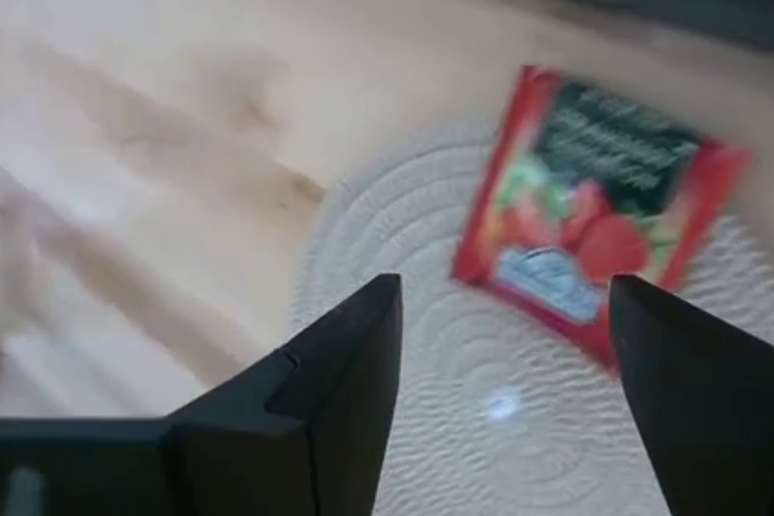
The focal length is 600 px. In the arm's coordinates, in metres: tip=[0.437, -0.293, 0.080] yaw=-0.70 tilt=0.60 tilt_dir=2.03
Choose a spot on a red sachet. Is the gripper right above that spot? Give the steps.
Red sachet: at (598, 212)
Going straight down, the gripper lands at: (618, 233)
Gap right in the image ~ -0.006 m
Gap up in the image ~ 0.005 m
Image right, in the arm's axes = (cos(yaw), sin(yaw)) = (cos(-0.70), sin(-0.70)) = (0.765, -0.644)
Image up, in the arm's axes = (-sin(yaw), cos(yaw)) = (0.644, 0.765)
Move = gap right * image right + gap up * image up = -0.006 * (0.765, -0.644) + 0.005 * (0.644, 0.765) = (-0.001, 0.008) m
Goal = tip + move = (0.437, -0.293) + (-0.001, 0.008) = (0.436, -0.285) m
Length of the move = sqrt((-0.001)**2 + 0.008**2) = 0.008 m
Lined up (within 0.02 m)? 0.008 < 0.02, so yes
